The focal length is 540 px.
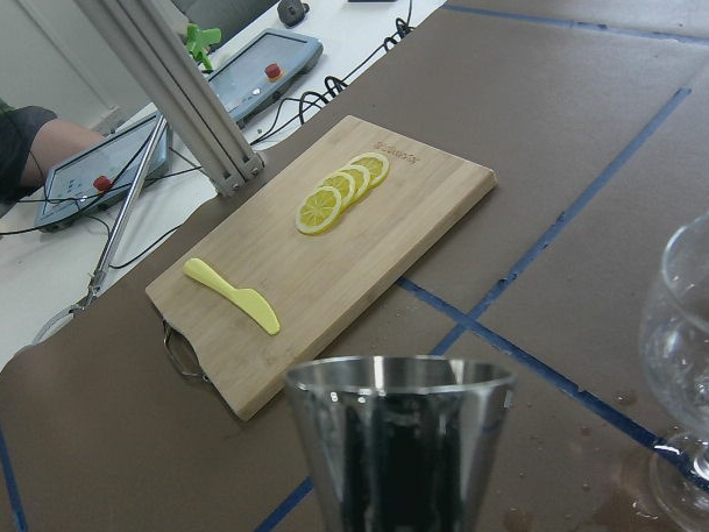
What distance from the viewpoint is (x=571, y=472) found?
347mm

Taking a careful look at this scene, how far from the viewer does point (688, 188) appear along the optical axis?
0.452 m

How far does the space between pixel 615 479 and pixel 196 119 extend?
542mm

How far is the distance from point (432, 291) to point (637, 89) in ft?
0.996

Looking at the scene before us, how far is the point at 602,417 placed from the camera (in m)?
0.361

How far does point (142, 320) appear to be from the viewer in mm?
608

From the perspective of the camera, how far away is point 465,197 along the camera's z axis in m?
0.520

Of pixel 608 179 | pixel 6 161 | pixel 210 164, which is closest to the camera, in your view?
pixel 608 179

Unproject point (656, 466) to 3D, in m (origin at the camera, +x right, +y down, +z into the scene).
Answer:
(0.185, 0.123, 0.331)

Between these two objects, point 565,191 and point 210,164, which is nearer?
point 565,191

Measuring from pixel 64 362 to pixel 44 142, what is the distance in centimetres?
92.7

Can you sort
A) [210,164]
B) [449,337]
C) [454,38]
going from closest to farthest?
[449,337]
[210,164]
[454,38]

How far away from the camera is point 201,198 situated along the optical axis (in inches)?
36.41

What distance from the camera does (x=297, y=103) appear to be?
3.312 ft

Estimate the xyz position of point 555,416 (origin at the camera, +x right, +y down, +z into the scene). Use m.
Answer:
(0.139, 0.104, 0.373)

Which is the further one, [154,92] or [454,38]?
[454,38]

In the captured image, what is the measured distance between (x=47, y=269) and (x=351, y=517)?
964mm

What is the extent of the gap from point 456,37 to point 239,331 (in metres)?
0.504

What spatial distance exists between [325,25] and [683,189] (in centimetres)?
94.0

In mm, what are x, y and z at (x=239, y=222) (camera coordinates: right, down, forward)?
(-134, -50, 628)

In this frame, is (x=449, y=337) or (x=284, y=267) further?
(x=284, y=267)

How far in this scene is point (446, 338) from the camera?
446mm

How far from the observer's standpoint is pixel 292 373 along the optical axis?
215 millimetres
